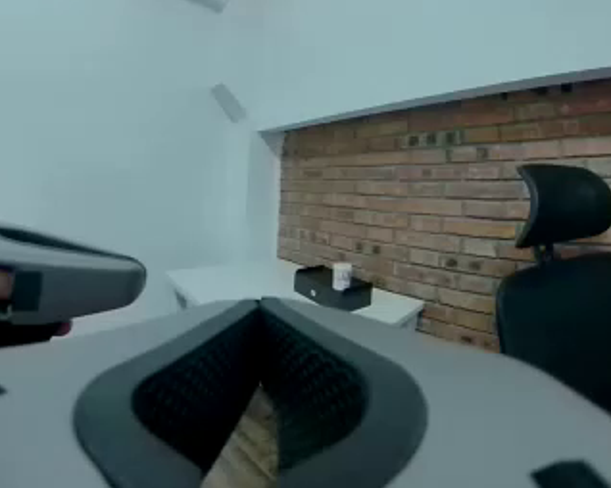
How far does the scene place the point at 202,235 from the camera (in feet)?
4.531

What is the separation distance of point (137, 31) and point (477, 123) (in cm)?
144.0

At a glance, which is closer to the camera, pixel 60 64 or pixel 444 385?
pixel 444 385

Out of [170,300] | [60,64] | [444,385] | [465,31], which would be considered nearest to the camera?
[444,385]

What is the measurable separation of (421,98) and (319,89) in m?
0.438

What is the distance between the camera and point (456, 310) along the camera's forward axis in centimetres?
96.1

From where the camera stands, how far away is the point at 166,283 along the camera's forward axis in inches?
50.82

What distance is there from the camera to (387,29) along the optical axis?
81.0 centimetres

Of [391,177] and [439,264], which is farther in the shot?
[391,177]

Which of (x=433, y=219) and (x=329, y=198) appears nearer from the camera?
(x=433, y=219)

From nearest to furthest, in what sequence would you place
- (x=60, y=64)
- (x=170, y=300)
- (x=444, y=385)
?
(x=444, y=385) < (x=60, y=64) < (x=170, y=300)

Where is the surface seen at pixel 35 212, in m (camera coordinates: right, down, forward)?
(-1.024, -0.054, 0.844)

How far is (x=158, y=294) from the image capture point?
4.179ft

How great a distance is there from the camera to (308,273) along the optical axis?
1083 millimetres

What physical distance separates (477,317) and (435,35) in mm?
896

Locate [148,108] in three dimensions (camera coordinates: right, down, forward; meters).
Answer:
(-0.697, -0.575, 1.067)

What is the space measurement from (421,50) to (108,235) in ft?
4.512

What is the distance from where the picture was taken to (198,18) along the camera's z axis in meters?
1.111

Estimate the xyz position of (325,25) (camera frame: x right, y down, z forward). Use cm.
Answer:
(11.0, -88.3, 97.5)

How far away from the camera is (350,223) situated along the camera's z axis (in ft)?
4.010

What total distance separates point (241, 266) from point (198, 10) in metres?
1.336

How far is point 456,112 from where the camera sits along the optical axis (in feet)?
2.824

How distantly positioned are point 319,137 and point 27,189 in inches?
49.90
